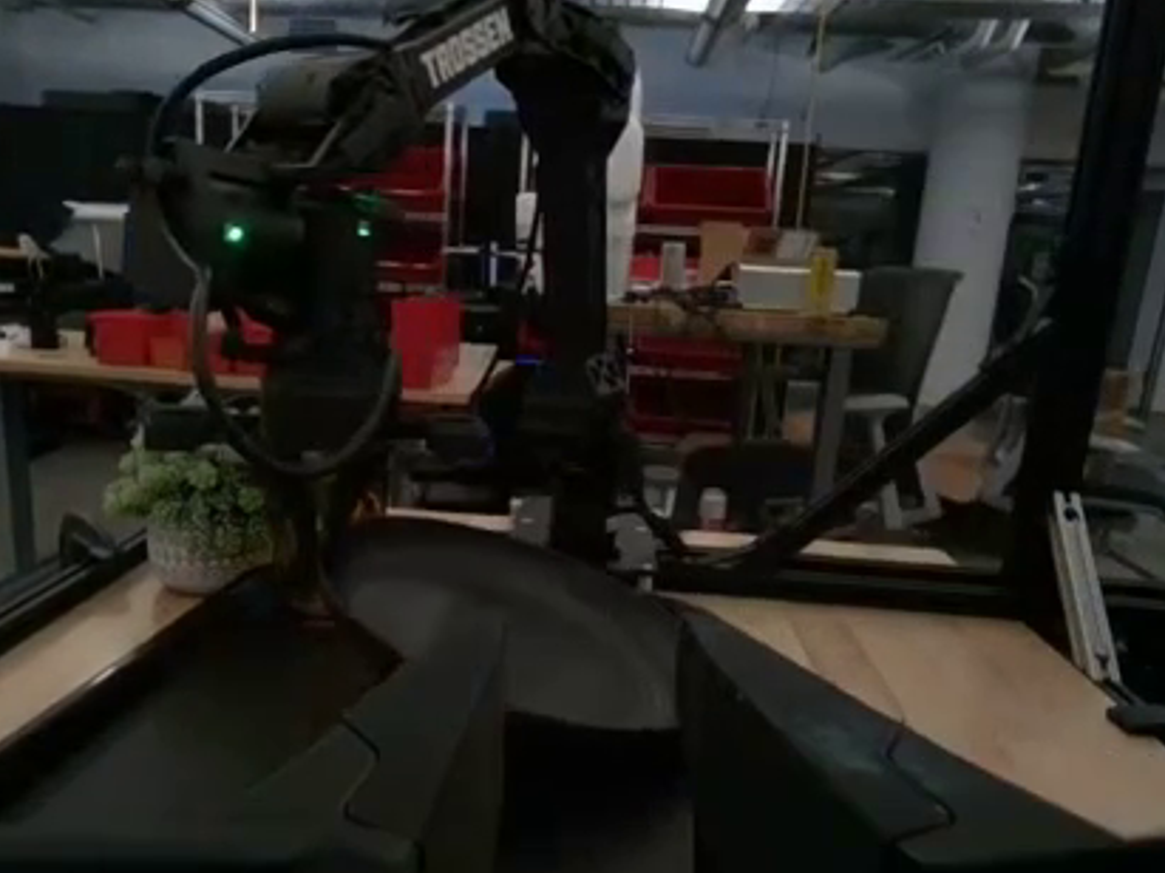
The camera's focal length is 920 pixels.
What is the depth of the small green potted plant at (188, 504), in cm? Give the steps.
Actual size ≈ 11.4 cm
Edge pixels: (148, 451), (241, 572)
Size in pixels = sqrt((241 - 148)^2 + (572 - 451)^2) = 153 px
Distance from the camera = focal length * actual size / size in pixels = 920 * 11.4 / 153 = 68.5 cm
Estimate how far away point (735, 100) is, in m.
4.81
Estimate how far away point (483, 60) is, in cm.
54.3
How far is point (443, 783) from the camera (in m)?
0.07
